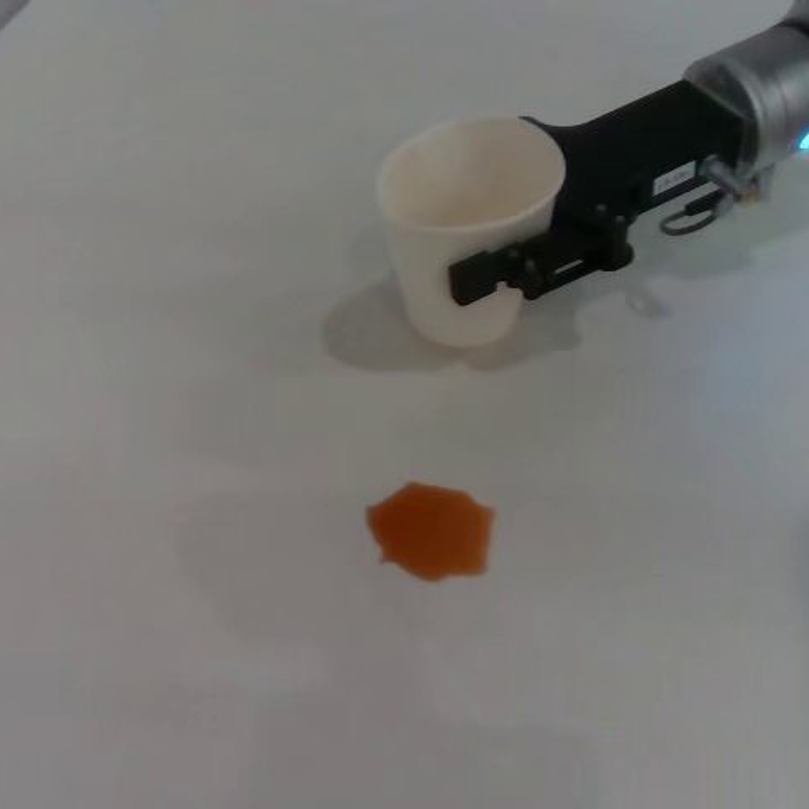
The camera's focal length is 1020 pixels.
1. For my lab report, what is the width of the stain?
4.7 cm
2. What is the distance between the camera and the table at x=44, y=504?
40.6 cm
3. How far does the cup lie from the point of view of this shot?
40.7 cm
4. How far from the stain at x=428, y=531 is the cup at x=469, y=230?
12.0 cm
